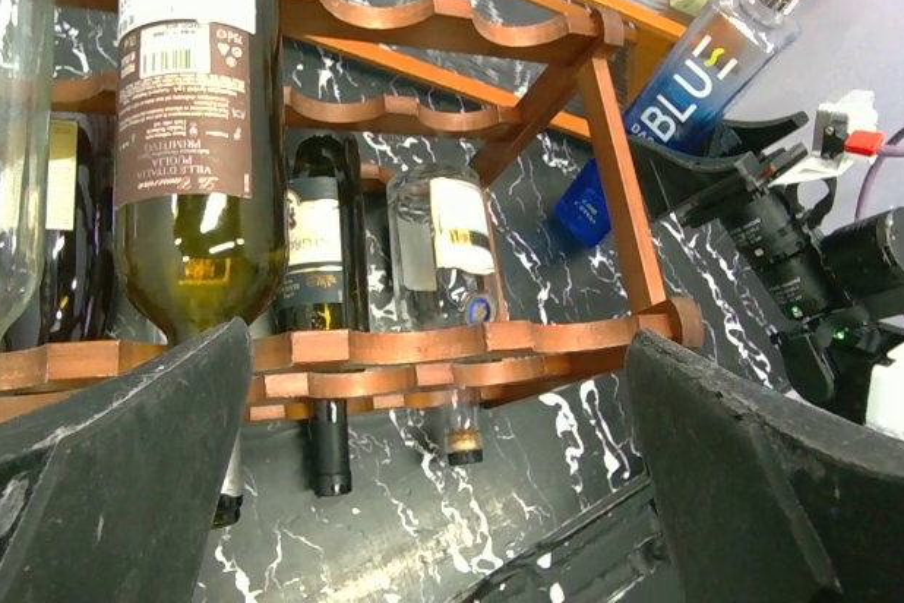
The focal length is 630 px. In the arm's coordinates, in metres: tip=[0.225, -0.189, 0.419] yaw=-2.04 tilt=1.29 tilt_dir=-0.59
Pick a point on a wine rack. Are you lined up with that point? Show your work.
Wine rack: at (577, 32)
Spot straight below the gripper: (249, 460)
Gap right in the image ≈ 0.152 m
Gap up in the image ≈ 0.253 m
Image right, in the arm's axes = (cos(yaw), sin(yaw)) = (cos(-2.04), sin(-2.04)) = (-0.452, -0.892)
Image up, in the arm's axes = (-sin(yaw), cos(yaw)) = (0.892, -0.452)
Move = gap right × image right + gap up × image up = 0.152 × (-0.452, -0.892) + 0.253 × (0.892, -0.452) = (0.157, -0.250) m
New position = tip + move = (0.225, -0.189) + (0.157, -0.250) = (0.382, -0.439) m
Length of the move = √(0.157² + (-0.250)²) = 0.295 m
Lined up (within 0.02 m)? 0.295 ≥ 0.02, so no
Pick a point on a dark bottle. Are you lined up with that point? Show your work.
Dark bottle: at (324, 294)
Spot straight below the gripper: (249, 460)
Gap right in the image ≈ 0.034 m
Gap up in the image ≈ 0.116 m
Image right, in the arm's axes = (cos(yaw), sin(yaw)) = (cos(-2.04), sin(-2.04)) = (-0.452, -0.892)
Image up, in the arm's axes = (-sin(yaw), cos(yaw)) = (0.892, -0.452)
Move = gap right × image right + gap up × image up = 0.034 × (-0.452, -0.892) + 0.116 × (0.892, -0.452) = (0.088, -0.083) m
New position = tip + move = (0.225, -0.189) + (0.088, -0.083) = (0.313, -0.272) m
Length of the move = √(0.088² + (-0.083)²) = 0.121 m
Lined up (within 0.02 m)? 0.121 ≥ 0.02, so no
